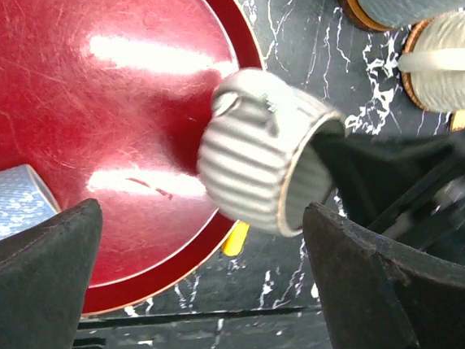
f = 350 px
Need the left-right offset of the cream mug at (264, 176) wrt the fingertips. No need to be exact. Estimate: 4cm right.
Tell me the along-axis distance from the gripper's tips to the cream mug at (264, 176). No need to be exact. Close to 4cm.
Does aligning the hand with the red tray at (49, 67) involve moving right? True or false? false
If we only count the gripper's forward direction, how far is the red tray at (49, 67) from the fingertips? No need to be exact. The red tray at (49, 67) is 14cm ahead.
